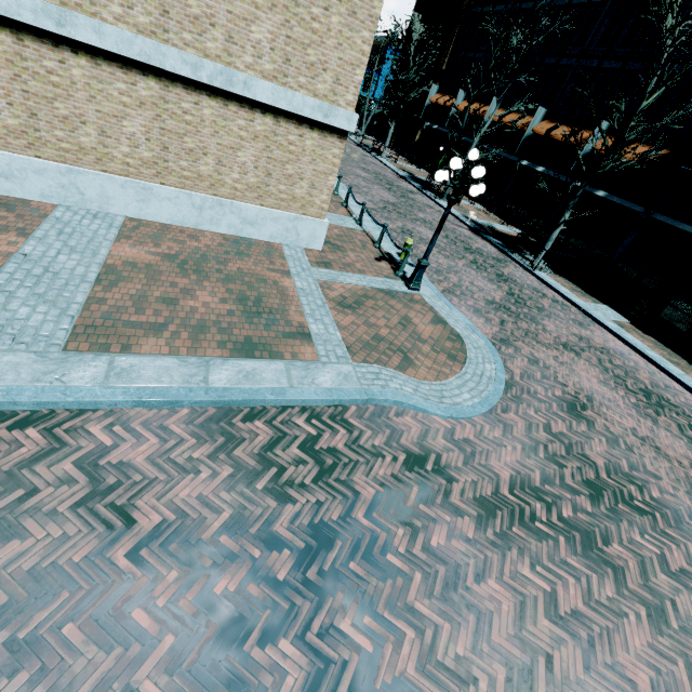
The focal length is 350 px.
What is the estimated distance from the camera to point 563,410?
766 cm

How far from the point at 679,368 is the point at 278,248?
45.2 ft

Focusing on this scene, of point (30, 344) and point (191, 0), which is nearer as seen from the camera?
point (30, 344)

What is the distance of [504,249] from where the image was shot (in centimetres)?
1759

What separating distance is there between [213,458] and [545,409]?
675 cm

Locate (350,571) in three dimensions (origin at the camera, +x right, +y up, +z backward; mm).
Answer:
(53, -2465, -3783)

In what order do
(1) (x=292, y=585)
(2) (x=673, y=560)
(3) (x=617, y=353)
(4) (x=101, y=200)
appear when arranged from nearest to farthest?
(1) (x=292, y=585) → (2) (x=673, y=560) → (4) (x=101, y=200) → (3) (x=617, y=353)

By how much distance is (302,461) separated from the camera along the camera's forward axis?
15.3ft

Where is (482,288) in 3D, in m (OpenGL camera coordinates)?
(4.90, 2.07, -12.41)

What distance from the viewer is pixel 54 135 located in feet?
23.3

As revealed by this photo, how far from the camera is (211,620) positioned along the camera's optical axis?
3.12 metres

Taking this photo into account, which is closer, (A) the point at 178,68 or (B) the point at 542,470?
(B) the point at 542,470

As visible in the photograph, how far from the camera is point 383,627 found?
347 cm

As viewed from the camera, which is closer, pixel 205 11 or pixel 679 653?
pixel 679 653

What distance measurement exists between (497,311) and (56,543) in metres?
11.3

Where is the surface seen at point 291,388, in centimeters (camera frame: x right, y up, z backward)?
(-86, -67, -544)

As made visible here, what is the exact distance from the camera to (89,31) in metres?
6.25

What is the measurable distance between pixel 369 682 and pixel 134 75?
10180mm

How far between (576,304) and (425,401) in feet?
37.0

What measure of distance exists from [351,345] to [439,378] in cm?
194

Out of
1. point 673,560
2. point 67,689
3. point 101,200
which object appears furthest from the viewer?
point 101,200

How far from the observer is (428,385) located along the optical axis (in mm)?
6785

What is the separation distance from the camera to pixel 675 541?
5.60 m
